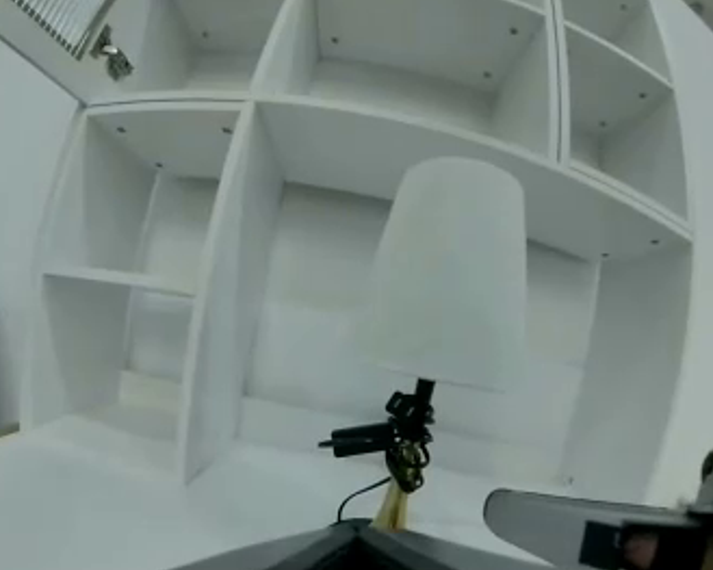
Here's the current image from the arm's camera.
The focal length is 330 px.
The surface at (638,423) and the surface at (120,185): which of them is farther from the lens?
That would be the surface at (120,185).
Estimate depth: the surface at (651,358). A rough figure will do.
It's 417 millimeters away.
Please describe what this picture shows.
The picture shows a wide-angle view of an empty white shelving unit with several compartments, in front of which stands a pale, tapered shade on a dark stem, with parts of a gripper visible along the lower edge.
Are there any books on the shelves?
No, there are none.
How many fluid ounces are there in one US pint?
There are 16 US fluid ounces in one US pint.
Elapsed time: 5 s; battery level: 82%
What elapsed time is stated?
The stated elapsed time is 5 s.
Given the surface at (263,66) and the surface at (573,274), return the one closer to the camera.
That's the surface at (263,66).
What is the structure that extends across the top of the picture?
It is a white shelving unit divided into compartments.
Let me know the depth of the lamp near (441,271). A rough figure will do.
The depth is 224 millimeters.
